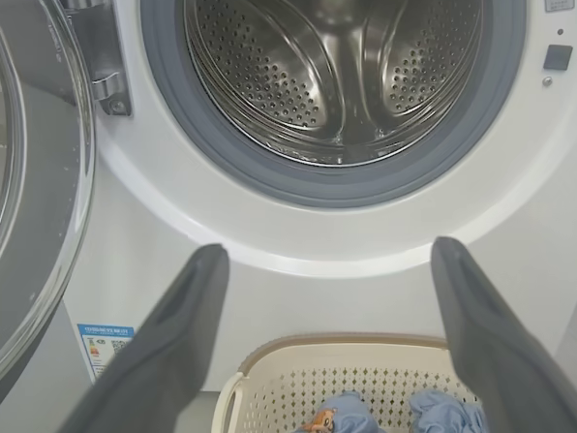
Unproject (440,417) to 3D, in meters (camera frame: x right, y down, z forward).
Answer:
(0.167, 0.221, 0.509)

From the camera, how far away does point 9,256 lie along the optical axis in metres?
0.34

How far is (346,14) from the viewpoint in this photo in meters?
0.44

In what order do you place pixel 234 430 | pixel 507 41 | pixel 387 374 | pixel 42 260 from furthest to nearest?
pixel 387 374, pixel 234 430, pixel 507 41, pixel 42 260

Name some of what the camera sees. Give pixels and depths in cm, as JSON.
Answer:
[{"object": "basket", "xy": [323, 387], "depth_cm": 58.9}]

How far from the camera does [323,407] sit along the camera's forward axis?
546 millimetres

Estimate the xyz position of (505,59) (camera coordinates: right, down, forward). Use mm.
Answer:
(198, -143, 410)

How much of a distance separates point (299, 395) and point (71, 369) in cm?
33.5

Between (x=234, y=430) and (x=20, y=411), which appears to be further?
(x=20, y=411)

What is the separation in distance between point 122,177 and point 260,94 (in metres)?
0.16

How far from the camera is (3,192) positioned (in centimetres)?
35.1

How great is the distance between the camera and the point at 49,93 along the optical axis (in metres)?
0.34

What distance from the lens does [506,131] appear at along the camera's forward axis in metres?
0.45

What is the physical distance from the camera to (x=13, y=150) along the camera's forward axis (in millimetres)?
347

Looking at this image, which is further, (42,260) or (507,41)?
(507,41)

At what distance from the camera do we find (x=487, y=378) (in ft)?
0.24

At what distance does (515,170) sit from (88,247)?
451mm

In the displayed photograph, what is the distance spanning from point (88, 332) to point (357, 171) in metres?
0.38
